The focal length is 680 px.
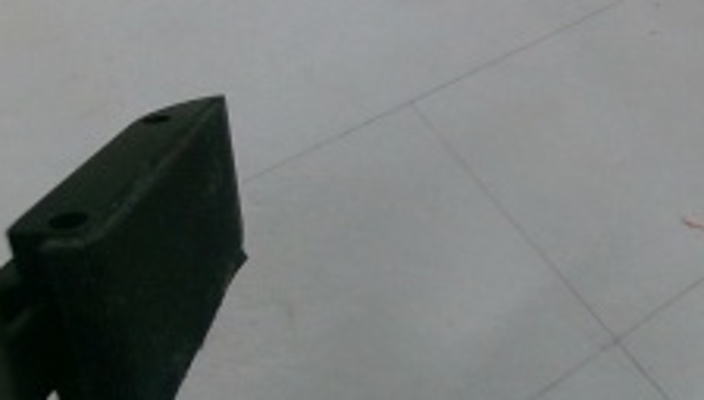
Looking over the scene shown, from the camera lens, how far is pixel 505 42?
8.43 inches

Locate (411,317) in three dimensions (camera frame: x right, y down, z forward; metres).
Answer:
(0.015, 0.028, 0.163)

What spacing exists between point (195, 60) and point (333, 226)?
0.259ft

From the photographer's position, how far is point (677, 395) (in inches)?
5.66

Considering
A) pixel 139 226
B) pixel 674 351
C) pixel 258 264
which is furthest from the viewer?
pixel 258 264

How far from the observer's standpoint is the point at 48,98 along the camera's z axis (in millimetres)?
218

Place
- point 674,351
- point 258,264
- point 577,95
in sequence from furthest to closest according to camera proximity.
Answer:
point 577,95 > point 258,264 > point 674,351

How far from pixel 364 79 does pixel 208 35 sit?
55 millimetres

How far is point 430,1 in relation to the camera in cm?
22.9

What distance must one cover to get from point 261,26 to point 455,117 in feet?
0.244

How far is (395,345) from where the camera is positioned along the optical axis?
0.159 meters

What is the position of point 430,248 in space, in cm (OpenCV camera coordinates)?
(2.0, 1.2, 17.4)

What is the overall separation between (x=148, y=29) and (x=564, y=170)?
142 millimetres

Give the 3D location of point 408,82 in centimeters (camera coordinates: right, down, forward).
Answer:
(1.8, -3.6, 20.8)

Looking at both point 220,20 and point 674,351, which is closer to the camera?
point 674,351

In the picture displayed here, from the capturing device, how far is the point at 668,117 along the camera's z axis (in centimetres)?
19.0

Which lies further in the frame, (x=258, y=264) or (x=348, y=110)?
(x=348, y=110)

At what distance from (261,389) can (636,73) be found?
0.143 meters

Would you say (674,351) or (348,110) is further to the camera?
(348,110)

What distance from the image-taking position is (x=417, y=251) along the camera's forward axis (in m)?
0.173

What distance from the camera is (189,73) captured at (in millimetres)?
219

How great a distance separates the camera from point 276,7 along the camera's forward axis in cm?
23.4

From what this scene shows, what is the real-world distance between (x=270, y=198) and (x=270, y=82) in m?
0.044
